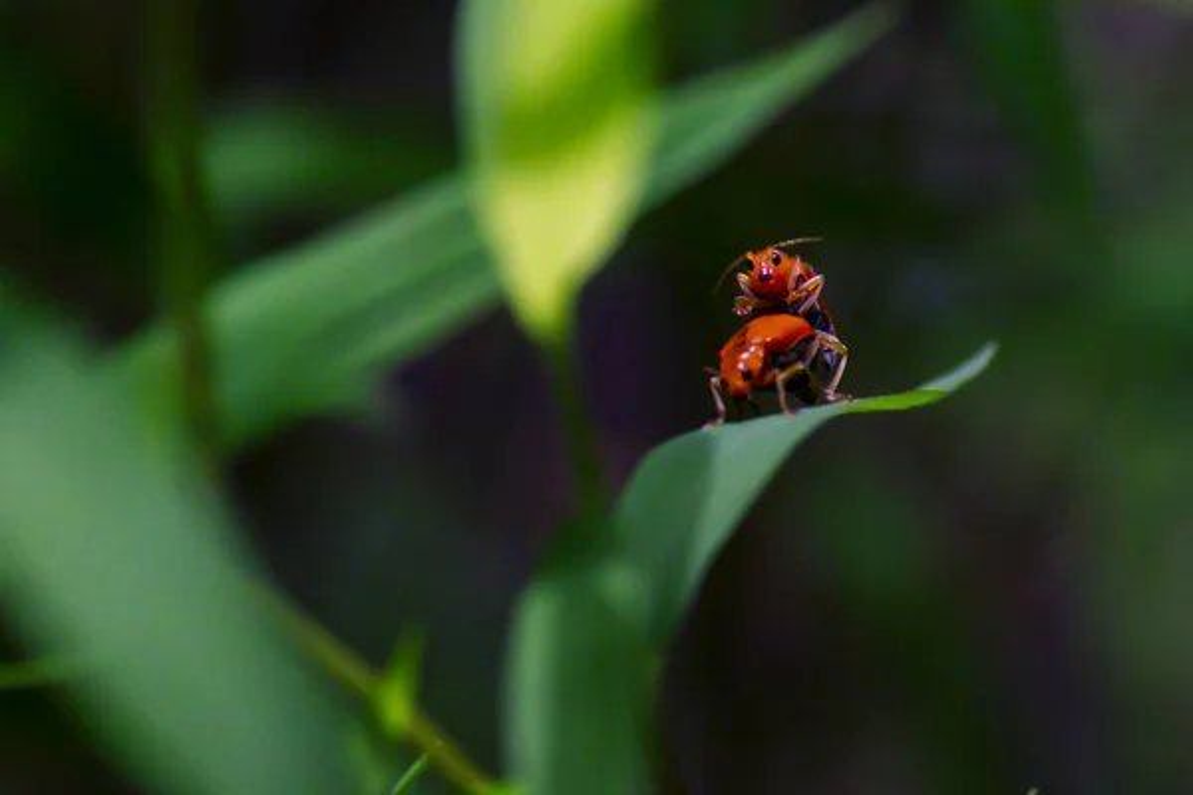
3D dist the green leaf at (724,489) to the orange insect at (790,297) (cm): 2.2
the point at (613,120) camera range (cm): 12.9
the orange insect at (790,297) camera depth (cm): 14.3
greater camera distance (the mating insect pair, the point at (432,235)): point at (432,235)
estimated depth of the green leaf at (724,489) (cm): 12.4
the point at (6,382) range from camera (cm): 12.4
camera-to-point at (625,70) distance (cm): 12.9
